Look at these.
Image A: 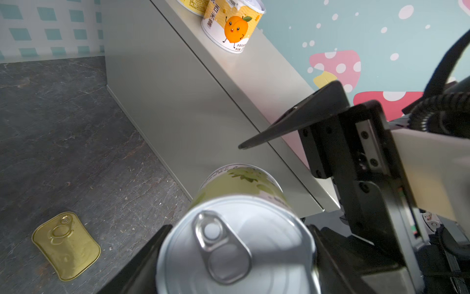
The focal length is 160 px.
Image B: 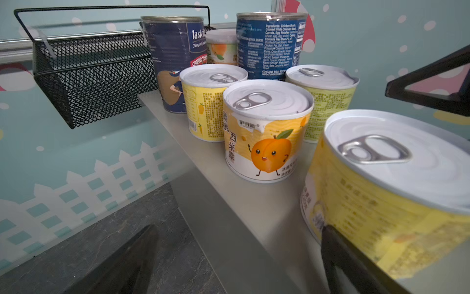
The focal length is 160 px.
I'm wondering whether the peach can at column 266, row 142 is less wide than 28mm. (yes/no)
No

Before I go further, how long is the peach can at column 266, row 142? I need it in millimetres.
The actual length of the peach can at column 266, row 142 is close to 95mm.

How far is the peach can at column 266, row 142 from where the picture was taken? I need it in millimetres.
In this image, the depth of the peach can at column 266, row 142 is roughly 121mm.

